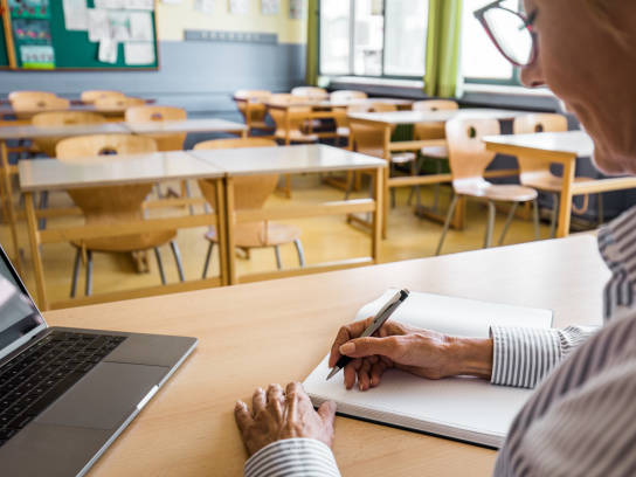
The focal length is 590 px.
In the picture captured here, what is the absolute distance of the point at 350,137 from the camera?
4914 millimetres

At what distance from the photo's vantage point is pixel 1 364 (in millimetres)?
737

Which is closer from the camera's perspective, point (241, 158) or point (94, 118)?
point (241, 158)

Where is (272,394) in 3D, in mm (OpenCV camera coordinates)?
(-52, 182, 684)

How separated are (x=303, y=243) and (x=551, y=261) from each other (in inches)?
111

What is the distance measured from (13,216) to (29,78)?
381 cm

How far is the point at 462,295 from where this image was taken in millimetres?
1017

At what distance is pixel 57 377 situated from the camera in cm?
73

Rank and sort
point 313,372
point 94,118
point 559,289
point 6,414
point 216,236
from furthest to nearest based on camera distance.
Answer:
point 94,118 → point 216,236 → point 559,289 → point 313,372 → point 6,414

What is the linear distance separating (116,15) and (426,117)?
4148mm

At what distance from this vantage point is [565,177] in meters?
2.67

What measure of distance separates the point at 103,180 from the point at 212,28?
5.58 metres

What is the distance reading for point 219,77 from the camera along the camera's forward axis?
24.2ft

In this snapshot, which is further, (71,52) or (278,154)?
(71,52)

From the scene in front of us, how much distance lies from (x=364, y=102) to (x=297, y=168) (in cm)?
341

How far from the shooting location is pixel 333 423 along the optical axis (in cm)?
67

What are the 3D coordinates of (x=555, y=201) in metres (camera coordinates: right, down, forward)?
(1.40, -0.22, 3.41)

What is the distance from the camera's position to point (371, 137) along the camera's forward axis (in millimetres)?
4695

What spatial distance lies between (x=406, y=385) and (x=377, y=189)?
1.97 m

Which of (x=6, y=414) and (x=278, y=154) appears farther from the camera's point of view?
(x=278, y=154)

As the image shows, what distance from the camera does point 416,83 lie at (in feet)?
19.7

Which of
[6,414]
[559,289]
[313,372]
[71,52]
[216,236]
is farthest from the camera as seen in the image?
[71,52]

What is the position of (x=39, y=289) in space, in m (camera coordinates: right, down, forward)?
(-1.01, 0.18, 2.14)
